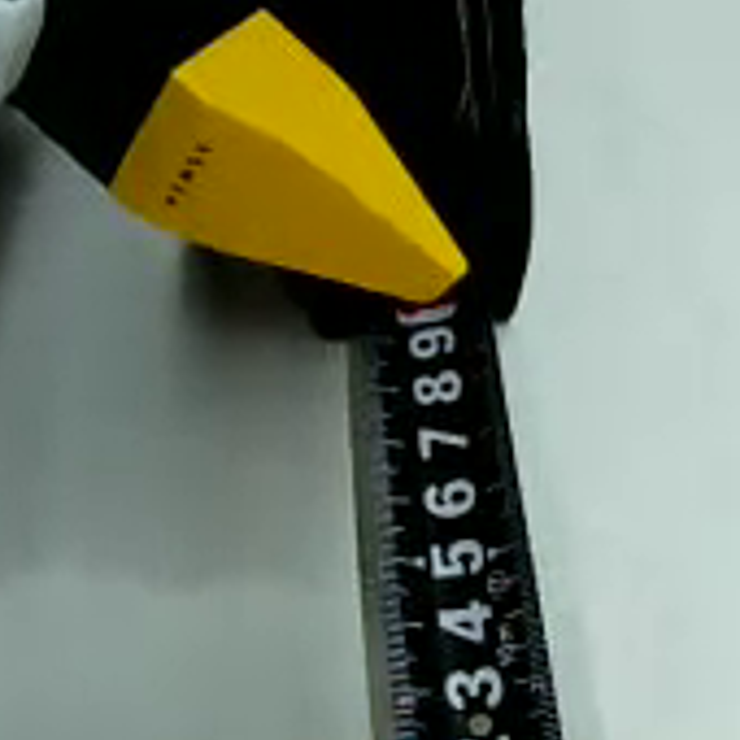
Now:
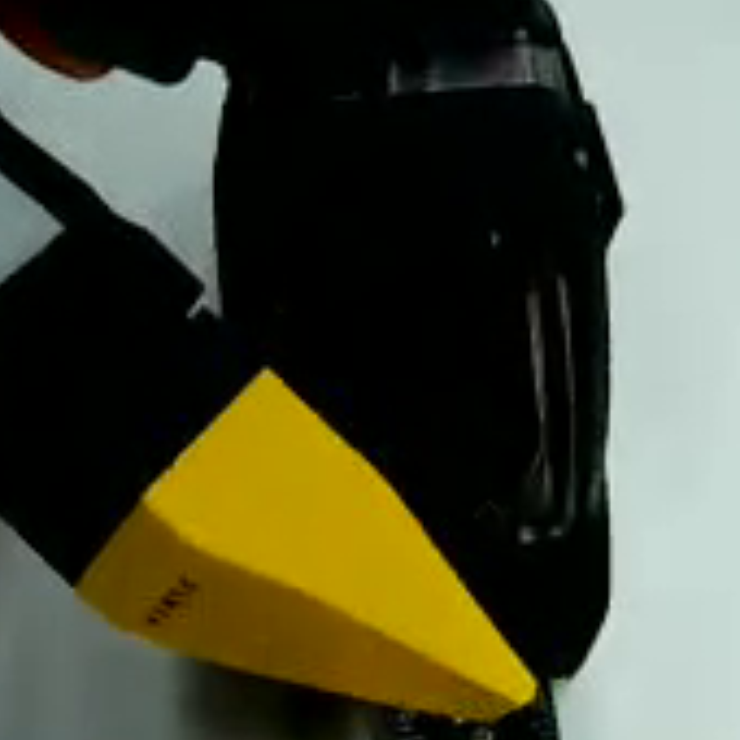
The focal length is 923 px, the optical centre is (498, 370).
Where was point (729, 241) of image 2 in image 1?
[666, 21]
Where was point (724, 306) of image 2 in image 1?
[660, 70]
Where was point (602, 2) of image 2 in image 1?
out of view
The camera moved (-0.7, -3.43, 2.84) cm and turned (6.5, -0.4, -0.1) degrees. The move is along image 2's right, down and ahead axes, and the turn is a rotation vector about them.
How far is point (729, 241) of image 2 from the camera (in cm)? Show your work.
Match in image 1: (666, 21)
Lens distortion: too large to triangulate
Depth by eye ≈ 20.0 cm
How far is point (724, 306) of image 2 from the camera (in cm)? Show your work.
Match in image 1: (660, 70)
Lens distortion: too large to triangulate
Depth by eye ≈ 18.9 cm
